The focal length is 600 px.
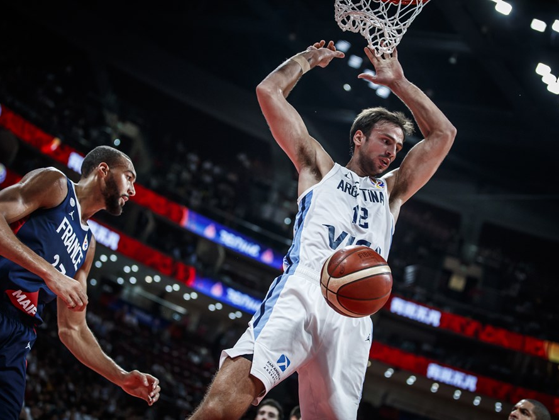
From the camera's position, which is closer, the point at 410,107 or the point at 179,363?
the point at 410,107

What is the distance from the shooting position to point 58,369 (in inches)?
573

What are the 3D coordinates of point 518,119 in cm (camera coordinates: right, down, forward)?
(784, -297, 1966)

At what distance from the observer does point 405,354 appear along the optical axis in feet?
66.6

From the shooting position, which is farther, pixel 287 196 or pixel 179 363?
pixel 287 196

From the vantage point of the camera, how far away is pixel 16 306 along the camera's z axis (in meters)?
3.28

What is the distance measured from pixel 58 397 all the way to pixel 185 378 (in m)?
4.52

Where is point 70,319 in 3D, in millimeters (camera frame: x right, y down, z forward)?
(-1287, 673, 3740)

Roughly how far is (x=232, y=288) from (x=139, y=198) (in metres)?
4.15

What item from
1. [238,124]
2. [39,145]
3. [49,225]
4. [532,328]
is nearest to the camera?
[49,225]

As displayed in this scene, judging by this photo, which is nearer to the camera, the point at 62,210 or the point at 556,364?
the point at 62,210

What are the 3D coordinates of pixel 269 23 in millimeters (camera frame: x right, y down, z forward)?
(-319, -5931, 19260)

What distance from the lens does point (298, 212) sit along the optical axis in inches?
137

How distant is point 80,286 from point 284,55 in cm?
1991

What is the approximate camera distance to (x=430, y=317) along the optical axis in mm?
20467

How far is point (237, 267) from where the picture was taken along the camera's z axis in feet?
75.9

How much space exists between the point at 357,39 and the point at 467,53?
10.7ft

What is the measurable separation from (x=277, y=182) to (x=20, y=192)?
21.2 meters

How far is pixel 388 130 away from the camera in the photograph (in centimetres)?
356

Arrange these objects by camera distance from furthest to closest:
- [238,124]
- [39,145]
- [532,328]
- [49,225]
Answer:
1. [238,124]
2. [532,328]
3. [39,145]
4. [49,225]

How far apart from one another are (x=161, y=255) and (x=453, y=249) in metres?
11.7

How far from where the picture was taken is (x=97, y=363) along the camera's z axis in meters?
3.63

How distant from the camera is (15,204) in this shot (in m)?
3.25
